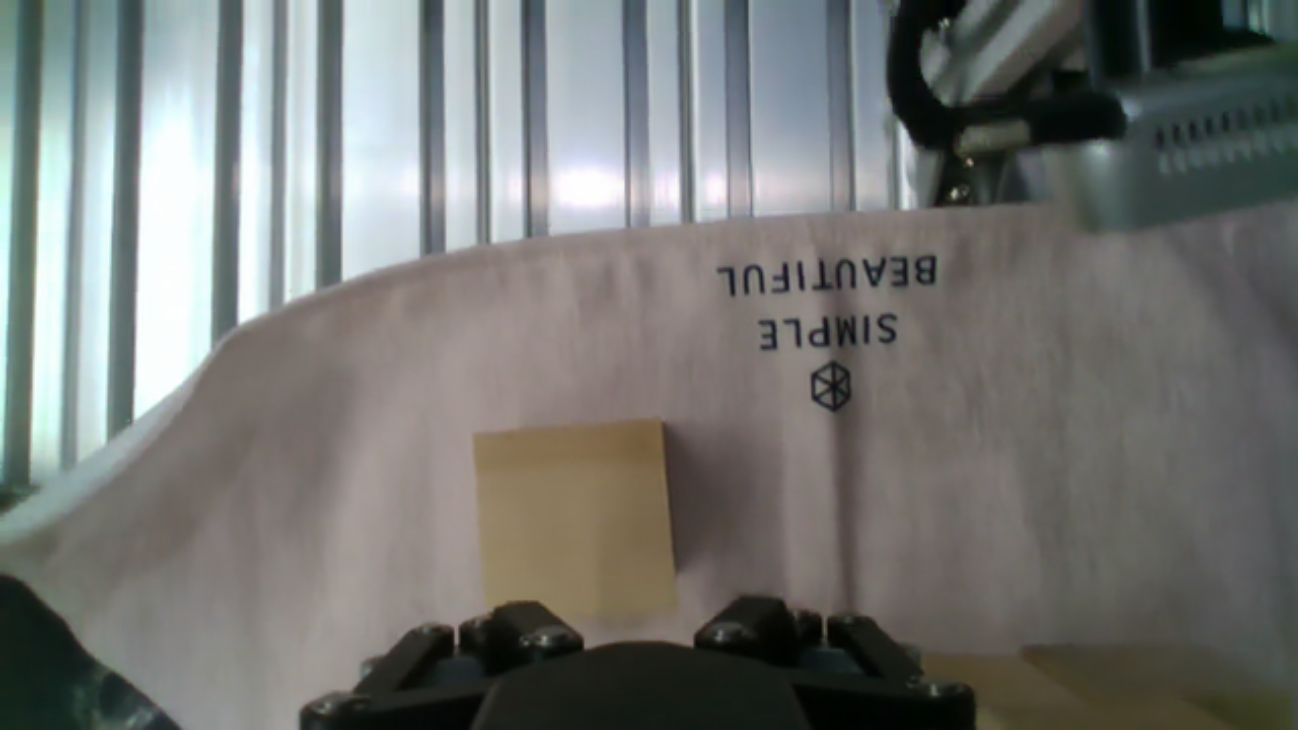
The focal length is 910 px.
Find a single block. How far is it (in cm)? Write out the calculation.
Pixel: (574, 518)
Opposite edges: (480, 536), (670, 520)
Size in the image = √((670 − 480)² + (536 − 520)²) = 191 px
Actual size ≈ 5.9 cm
Depth = focal length × actual size ÷ size in the image = 910 × 5.9 ÷ 191 = 28.1 cm
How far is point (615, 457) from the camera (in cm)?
28.3
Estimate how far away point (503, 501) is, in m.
0.284
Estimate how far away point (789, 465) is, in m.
0.318
